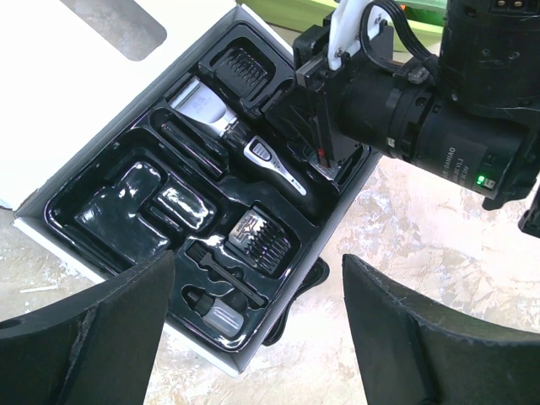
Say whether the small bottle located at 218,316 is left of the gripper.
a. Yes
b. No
a.
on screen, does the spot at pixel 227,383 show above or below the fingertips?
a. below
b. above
a.
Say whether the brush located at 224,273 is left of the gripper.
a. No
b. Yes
b.
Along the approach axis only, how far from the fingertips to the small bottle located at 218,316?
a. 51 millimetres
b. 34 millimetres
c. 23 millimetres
b.
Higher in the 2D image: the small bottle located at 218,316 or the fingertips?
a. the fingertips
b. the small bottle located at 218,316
a.
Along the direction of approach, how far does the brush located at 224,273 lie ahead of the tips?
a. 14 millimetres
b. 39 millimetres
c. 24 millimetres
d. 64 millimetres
d.
